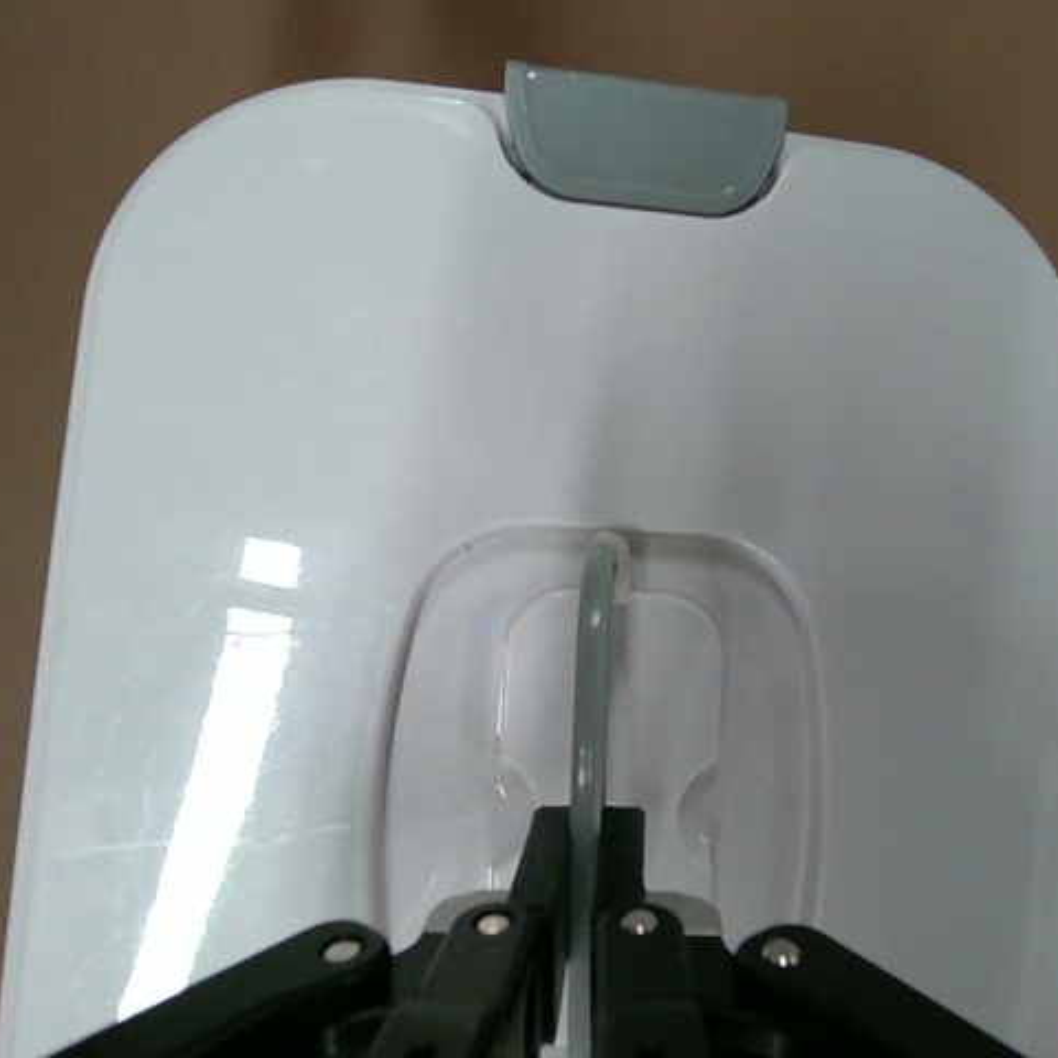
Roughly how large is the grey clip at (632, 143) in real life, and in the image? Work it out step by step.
Real span ≈ 5.8 cm
Endpoints: (509, 126), (773, 163)
Span in the image = √((773 - 509)² + (163 - 126)²) = 267 px
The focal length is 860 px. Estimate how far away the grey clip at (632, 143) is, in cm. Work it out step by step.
Depth = focal length · real span / span in the image = 860 · 5.8 / 267 = 18.7 cm
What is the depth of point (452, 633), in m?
0.190
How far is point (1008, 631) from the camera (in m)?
0.196
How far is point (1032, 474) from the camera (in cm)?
19.8
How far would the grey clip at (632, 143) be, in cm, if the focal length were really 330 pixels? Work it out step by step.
Depth = focal length · real span / span in the image = 330 · 5.8 / 267 = 7.2 cm
